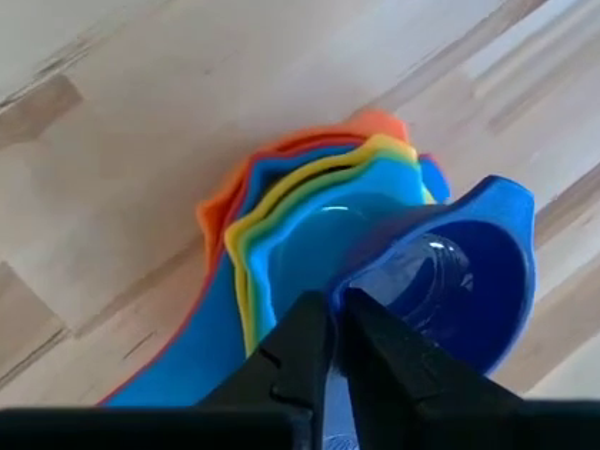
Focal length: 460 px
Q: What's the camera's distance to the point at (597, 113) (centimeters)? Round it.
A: Estimated at 24 cm.
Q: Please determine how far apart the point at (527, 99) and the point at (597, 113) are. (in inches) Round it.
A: It's about 2 in.
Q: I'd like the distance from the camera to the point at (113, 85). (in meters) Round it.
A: Somewhere near 0.18 m.
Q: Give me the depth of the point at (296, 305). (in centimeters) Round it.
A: 10 cm.
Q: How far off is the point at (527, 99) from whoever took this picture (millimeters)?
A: Estimated at 231 mm.
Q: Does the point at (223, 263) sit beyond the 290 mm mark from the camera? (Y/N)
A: N
